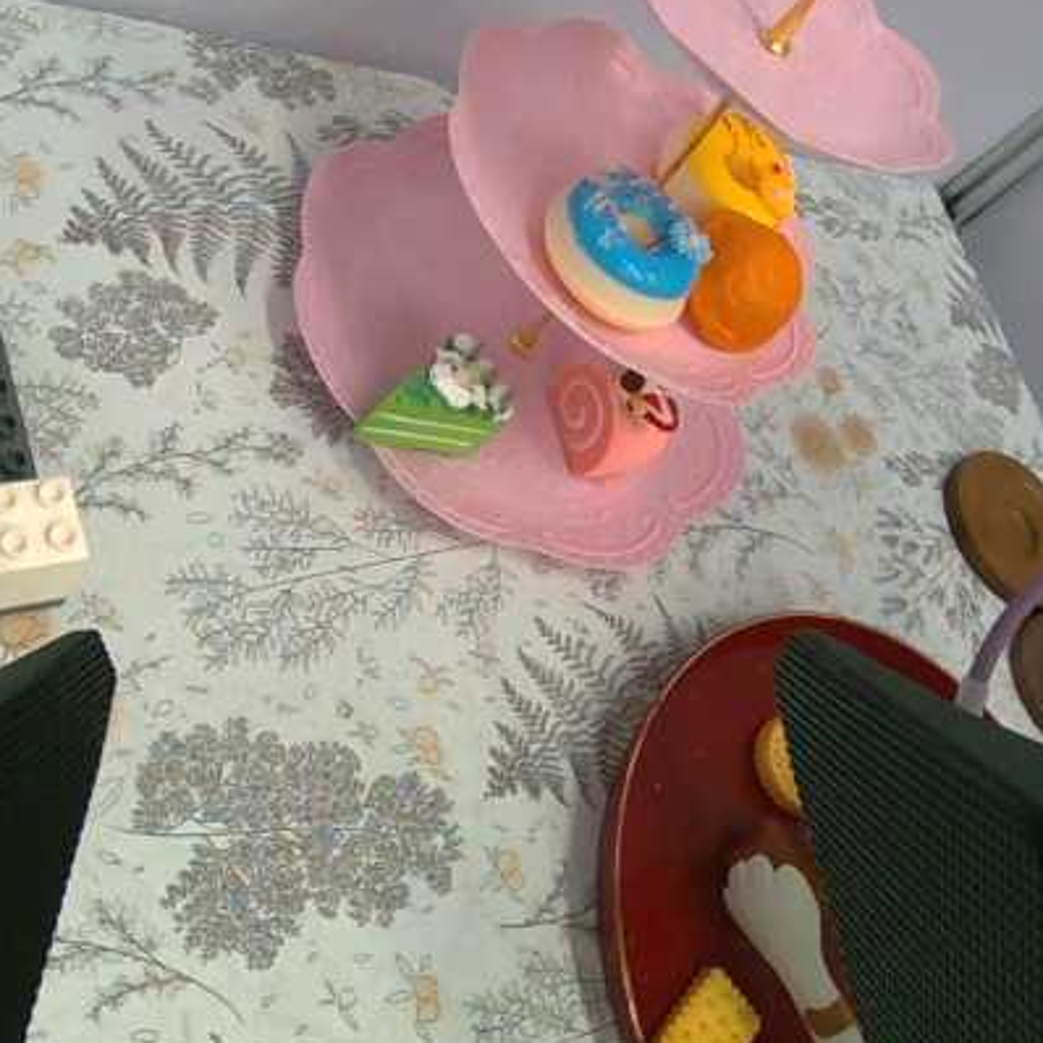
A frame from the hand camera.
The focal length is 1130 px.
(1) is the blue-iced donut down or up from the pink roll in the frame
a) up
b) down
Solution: a)
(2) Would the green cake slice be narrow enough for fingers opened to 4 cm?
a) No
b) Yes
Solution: a)
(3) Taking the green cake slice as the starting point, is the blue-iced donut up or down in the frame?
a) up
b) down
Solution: a)
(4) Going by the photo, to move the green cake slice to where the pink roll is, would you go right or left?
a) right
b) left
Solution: a)
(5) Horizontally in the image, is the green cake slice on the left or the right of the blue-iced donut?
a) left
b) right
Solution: a)
